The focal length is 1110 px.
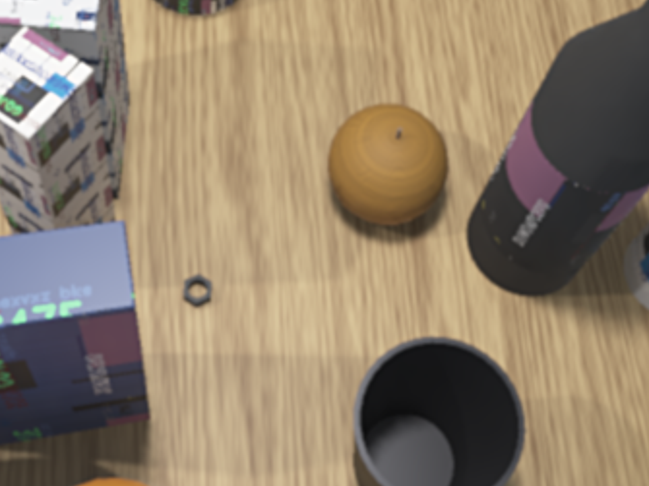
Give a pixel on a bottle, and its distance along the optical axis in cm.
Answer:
[609, 117], 49.6 cm

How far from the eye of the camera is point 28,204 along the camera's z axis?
0.56 metres

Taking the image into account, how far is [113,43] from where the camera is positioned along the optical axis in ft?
1.92

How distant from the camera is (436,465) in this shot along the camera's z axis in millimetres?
629

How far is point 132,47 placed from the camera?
2.353 ft

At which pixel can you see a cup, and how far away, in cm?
(434, 428), 63.7 cm

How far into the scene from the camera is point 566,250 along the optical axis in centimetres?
60.9

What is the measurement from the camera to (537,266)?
63.4 cm

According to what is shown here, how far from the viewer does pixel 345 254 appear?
677 mm

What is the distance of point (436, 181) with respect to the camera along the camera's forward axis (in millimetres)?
645
